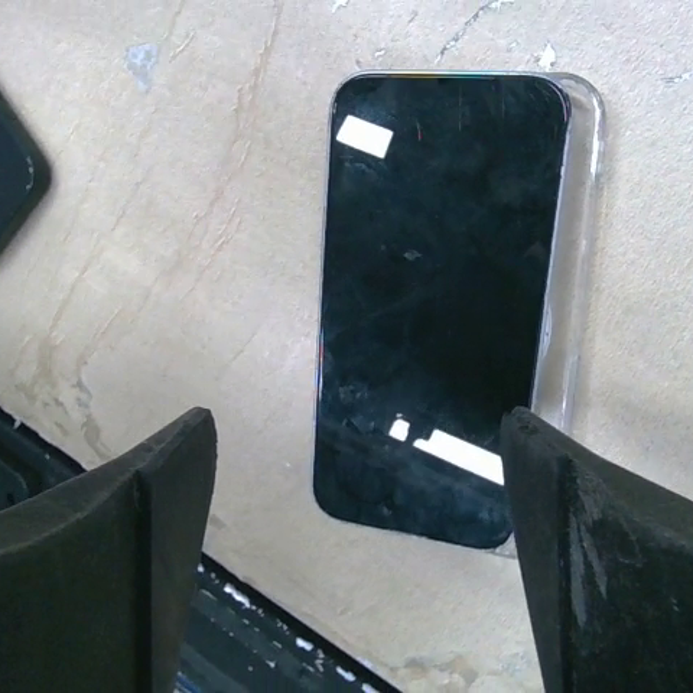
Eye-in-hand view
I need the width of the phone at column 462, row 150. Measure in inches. I'd estimate 3.2 inches.
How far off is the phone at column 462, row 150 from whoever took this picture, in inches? 7.2 inches, roughly.
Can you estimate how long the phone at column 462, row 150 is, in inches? It measures roughly 5.6 inches.
